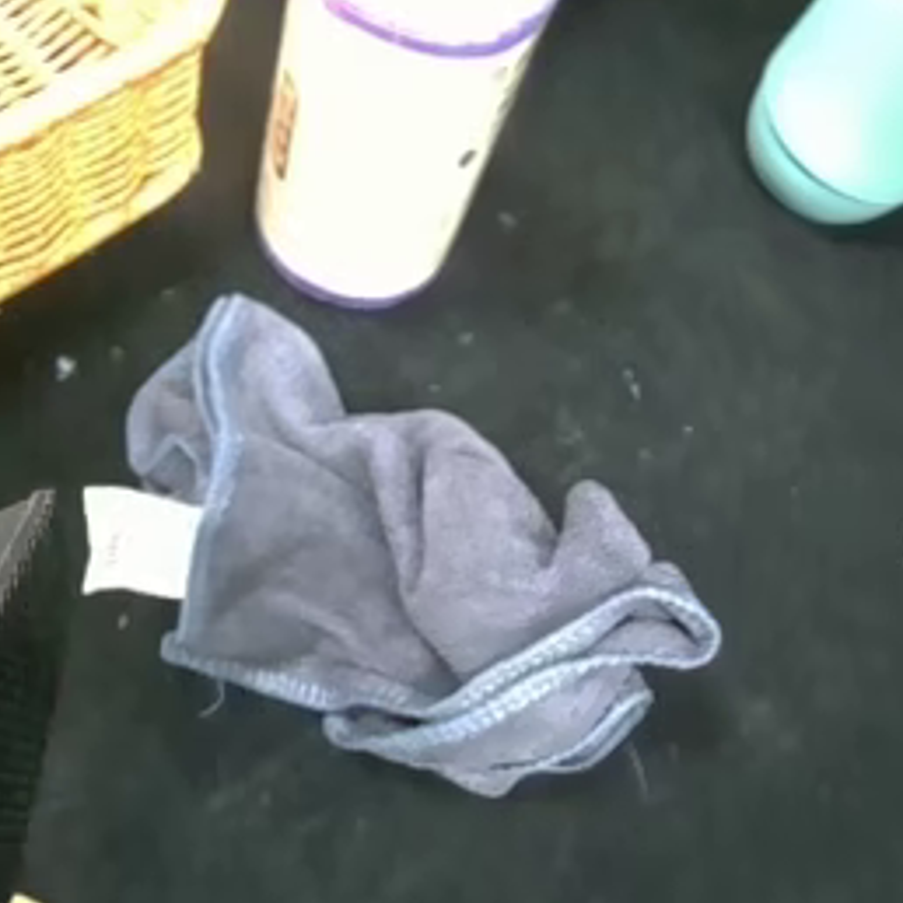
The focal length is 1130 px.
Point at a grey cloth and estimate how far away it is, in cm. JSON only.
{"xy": [400, 607], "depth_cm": 28.0}
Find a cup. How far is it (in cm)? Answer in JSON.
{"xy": [890, 89], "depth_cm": 35.7}
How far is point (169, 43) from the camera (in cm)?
30.2
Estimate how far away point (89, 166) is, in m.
0.315
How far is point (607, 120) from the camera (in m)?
0.411
